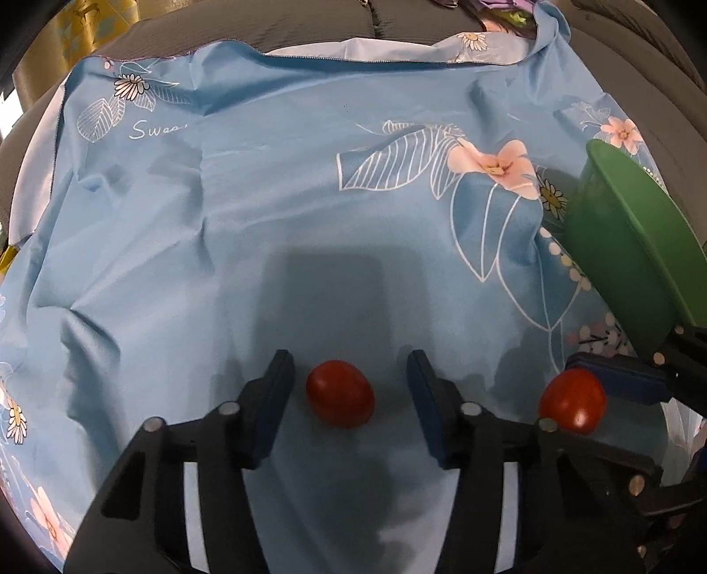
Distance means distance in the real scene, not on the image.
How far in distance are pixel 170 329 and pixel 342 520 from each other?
133 mm

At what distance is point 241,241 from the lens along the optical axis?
0.139m

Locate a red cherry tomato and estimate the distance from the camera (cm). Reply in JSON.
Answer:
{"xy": [340, 394], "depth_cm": 9.9}

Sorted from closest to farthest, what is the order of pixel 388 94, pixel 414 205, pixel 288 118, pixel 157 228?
pixel 157 228
pixel 414 205
pixel 288 118
pixel 388 94

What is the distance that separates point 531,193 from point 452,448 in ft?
0.519

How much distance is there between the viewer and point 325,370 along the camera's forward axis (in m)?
0.105

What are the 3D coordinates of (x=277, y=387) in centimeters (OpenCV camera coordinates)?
(-2.9, 3.7, 9.4)

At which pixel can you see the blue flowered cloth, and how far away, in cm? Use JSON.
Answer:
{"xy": [274, 212], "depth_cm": 14.2}

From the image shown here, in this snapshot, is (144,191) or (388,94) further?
(388,94)

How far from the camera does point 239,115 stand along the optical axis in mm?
254

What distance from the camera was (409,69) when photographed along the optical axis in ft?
1.121

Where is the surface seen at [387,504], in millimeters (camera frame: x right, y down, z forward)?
(14, 95, 91)

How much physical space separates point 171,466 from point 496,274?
0.596 feet

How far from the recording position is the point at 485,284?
148mm

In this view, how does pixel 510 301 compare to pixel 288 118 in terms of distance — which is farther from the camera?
pixel 288 118

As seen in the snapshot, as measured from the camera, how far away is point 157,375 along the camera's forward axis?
0.113 metres

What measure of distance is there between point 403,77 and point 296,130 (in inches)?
9.65

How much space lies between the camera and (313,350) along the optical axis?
0.126m

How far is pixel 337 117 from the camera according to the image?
23.9 centimetres
